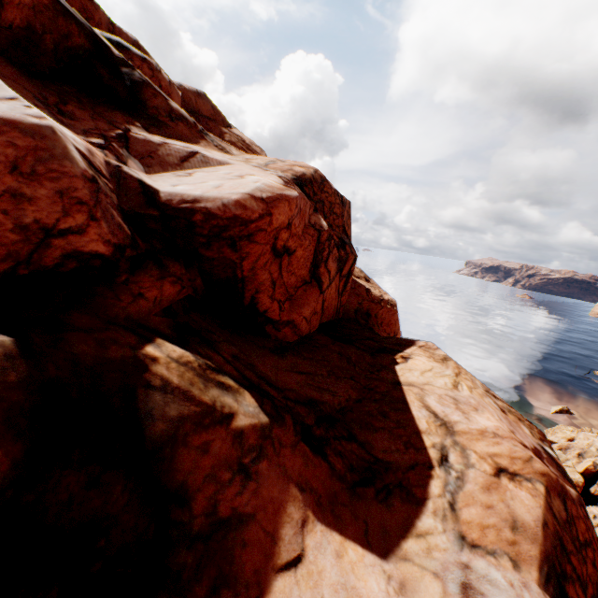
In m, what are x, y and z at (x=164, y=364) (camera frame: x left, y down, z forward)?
(2.81, 1.38, 6.27)

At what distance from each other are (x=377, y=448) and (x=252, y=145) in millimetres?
29246

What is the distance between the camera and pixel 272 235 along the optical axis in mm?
9883

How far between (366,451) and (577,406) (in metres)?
54.8

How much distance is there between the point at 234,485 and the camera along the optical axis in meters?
5.90

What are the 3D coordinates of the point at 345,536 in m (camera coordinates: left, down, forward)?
(-0.95, 4.87, 6.12)

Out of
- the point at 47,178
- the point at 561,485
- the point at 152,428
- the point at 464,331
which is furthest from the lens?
the point at 464,331

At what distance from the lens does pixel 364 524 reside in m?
6.42

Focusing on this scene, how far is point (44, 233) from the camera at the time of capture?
6418 millimetres

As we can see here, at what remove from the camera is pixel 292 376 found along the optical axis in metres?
9.36

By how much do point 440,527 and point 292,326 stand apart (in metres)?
7.30

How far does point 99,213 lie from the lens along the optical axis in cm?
714

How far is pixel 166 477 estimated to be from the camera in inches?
204

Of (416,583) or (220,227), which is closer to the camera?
(416,583)

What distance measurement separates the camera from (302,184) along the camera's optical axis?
15.2m

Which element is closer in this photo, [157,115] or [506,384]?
[157,115]

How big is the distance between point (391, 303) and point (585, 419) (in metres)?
39.9

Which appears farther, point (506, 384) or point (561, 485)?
point (506, 384)

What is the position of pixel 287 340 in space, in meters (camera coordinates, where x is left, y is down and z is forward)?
(0.45, 1.59, 11.45)

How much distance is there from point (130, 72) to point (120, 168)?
336 inches

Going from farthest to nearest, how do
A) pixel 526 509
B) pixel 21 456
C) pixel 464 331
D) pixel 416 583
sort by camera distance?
1. pixel 464 331
2. pixel 526 509
3. pixel 416 583
4. pixel 21 456

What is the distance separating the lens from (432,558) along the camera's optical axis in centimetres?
609

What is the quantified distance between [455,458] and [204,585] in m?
6.50
